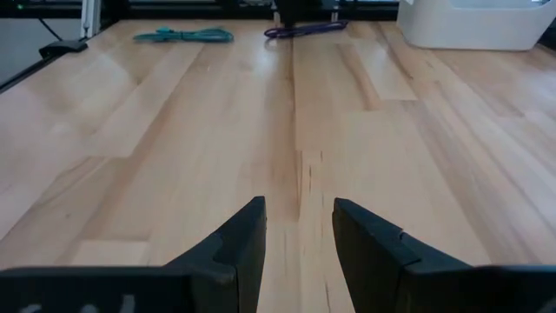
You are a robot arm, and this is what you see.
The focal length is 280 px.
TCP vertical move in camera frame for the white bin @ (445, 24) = up
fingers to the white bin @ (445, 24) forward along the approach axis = 339 mm
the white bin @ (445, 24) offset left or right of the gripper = right by 227 mm
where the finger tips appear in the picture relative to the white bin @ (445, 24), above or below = below
